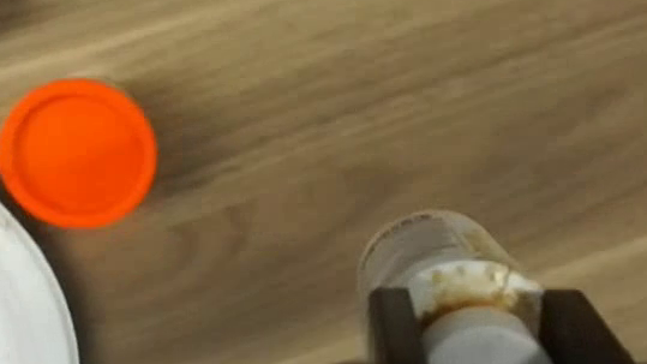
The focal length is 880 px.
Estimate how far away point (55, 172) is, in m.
0.30
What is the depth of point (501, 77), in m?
0.36
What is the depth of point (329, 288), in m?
0.38
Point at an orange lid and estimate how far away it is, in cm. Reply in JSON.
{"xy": [79, 139], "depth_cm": 29.4}
